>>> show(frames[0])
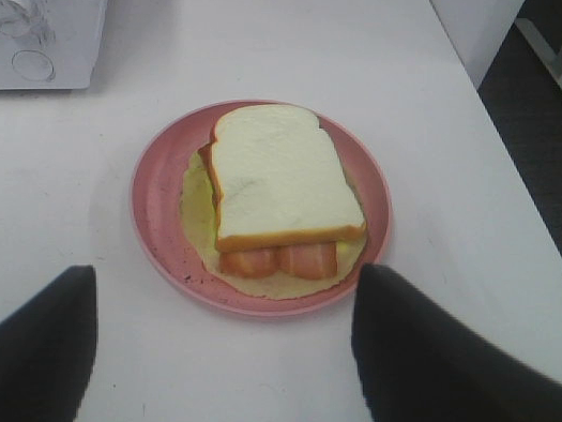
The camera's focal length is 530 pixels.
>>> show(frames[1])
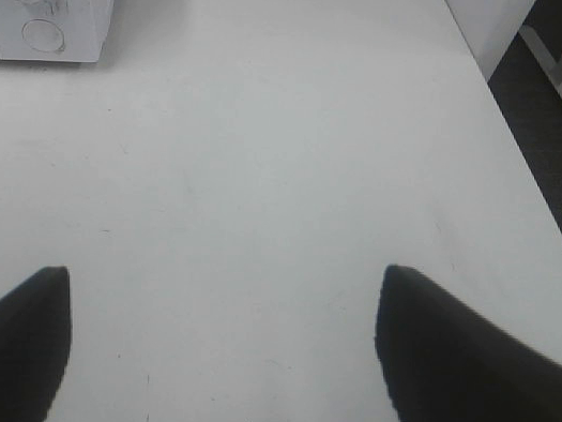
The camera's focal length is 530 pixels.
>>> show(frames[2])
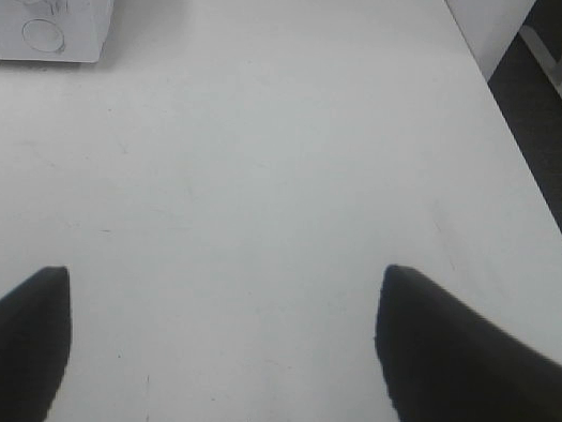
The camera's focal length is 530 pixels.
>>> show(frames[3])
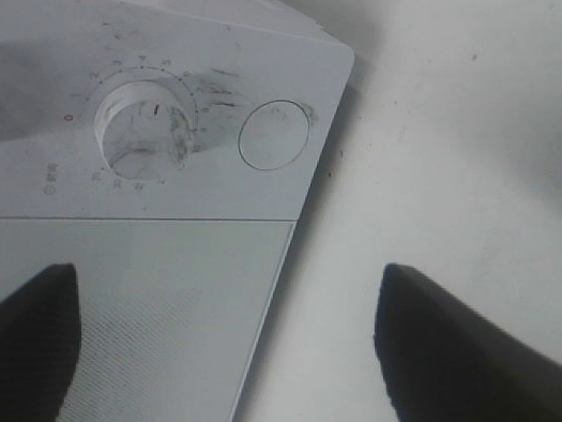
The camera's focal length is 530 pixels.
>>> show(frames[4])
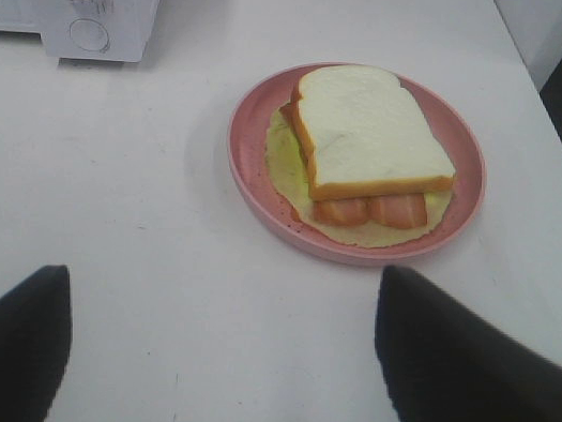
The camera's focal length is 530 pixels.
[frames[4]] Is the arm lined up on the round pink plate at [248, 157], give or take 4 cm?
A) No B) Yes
A)
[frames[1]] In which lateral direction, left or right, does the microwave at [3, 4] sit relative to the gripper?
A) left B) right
A)
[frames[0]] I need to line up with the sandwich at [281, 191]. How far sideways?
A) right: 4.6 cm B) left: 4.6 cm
A)
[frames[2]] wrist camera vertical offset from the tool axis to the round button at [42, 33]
up: 1.1 cm
